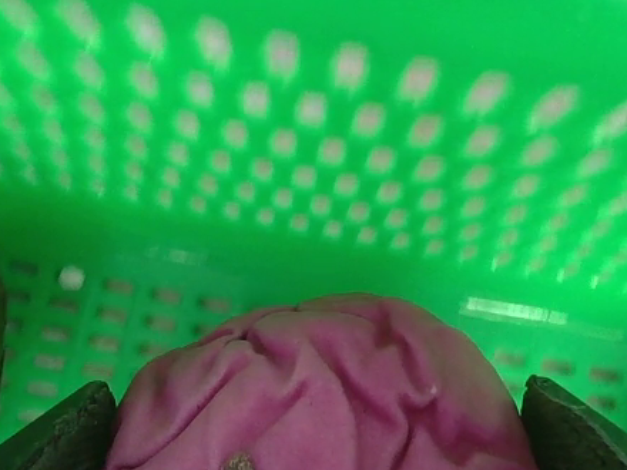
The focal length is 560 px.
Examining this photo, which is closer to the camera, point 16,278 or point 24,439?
point 24,439

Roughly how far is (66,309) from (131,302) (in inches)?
0.61

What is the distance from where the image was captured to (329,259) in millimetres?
126

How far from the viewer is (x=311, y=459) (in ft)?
0.23

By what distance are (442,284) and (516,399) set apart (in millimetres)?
31

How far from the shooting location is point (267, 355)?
8.1 cm

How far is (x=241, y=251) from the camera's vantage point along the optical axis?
0.13 meters

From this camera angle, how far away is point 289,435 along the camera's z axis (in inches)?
2.78

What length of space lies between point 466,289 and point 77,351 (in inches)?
3.59

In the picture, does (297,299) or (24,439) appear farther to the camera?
(297,299)

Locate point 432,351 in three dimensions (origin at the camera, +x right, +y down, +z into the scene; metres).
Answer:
(0.017, 0.016, 0.079)

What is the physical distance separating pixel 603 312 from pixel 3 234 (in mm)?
136

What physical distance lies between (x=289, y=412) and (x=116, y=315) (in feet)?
0.23

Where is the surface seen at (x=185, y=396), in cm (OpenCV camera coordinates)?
(-1.8, 2.3, 8.1)

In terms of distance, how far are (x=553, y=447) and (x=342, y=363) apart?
0.04 metres

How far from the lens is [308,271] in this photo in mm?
128

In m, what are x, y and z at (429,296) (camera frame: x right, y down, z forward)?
(0.027, 0.014, 0.129)

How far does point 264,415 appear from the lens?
0.07 meters

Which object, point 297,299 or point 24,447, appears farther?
point 297,299

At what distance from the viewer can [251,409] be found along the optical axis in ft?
0.24

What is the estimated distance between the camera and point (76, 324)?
13.0 centimetres
